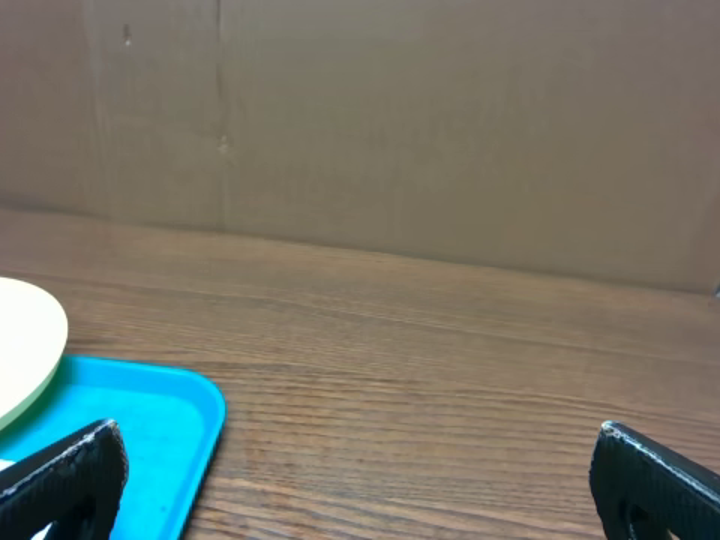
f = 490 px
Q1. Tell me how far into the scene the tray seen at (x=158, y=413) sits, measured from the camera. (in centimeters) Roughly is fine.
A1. approximately 33 centimeters

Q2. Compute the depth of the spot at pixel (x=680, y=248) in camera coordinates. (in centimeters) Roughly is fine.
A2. approximately 61 centimeters

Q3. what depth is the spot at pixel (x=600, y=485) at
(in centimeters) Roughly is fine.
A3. approximately 9 centimeters

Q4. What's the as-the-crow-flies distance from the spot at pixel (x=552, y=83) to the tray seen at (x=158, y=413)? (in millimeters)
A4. approximately 502 millimeters

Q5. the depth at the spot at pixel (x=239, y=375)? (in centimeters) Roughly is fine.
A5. approximately 39 centimeters

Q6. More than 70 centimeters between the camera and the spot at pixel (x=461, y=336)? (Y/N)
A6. N

